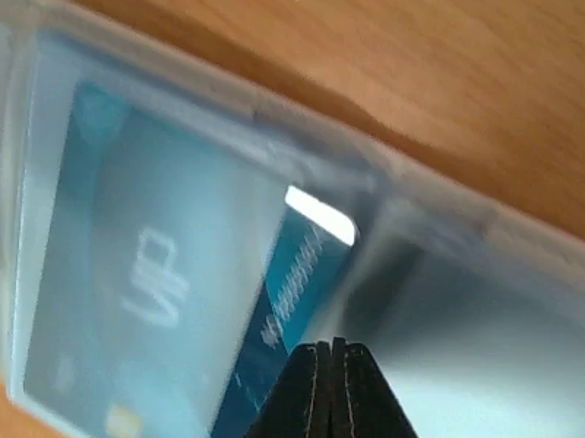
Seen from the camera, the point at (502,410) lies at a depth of 10.3 cm.
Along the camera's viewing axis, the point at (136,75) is 10.2 cm out.
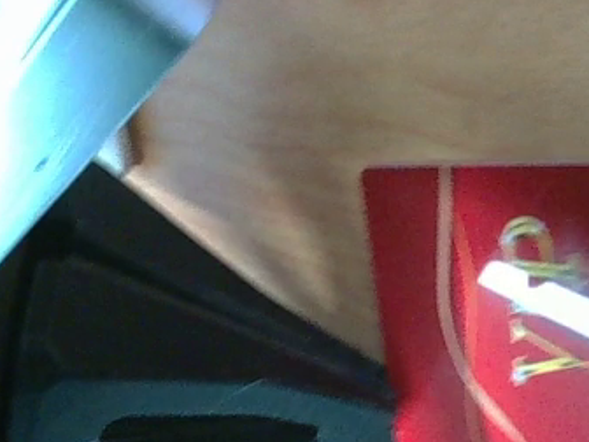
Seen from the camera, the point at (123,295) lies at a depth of 10.3 cm.
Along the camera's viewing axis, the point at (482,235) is 11.6 cm out.
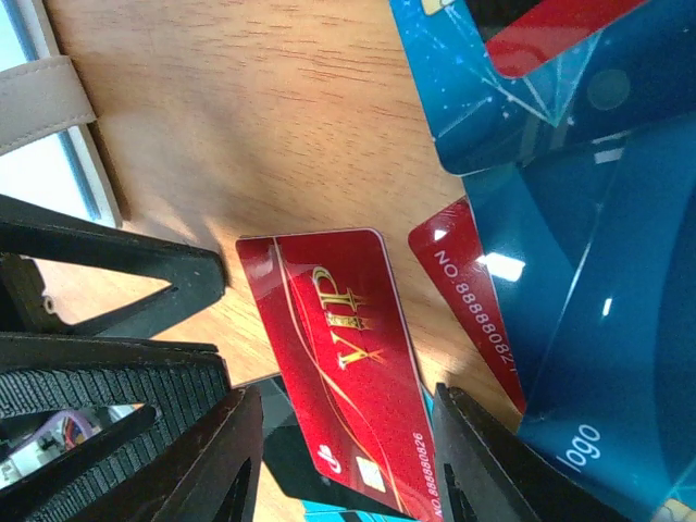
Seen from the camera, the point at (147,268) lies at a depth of 12.9 cm.
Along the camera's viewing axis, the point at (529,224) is 6.4 cm out.
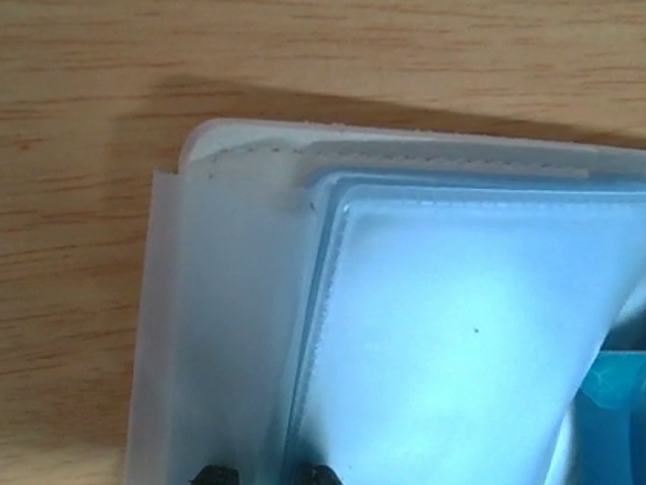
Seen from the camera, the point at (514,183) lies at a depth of 8.3 cm.
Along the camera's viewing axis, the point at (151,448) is 9.0 cm out.
